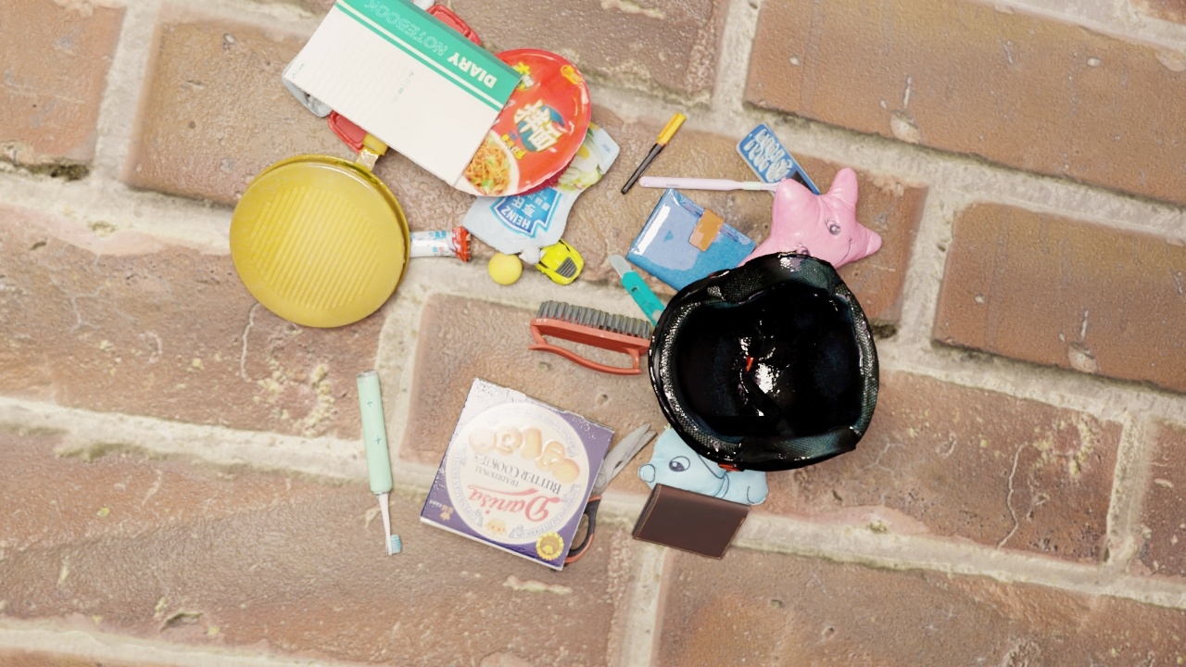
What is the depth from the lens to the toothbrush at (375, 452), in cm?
101.3
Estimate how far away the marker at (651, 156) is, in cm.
105.1
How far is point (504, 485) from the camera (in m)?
0.994
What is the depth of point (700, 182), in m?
1.042
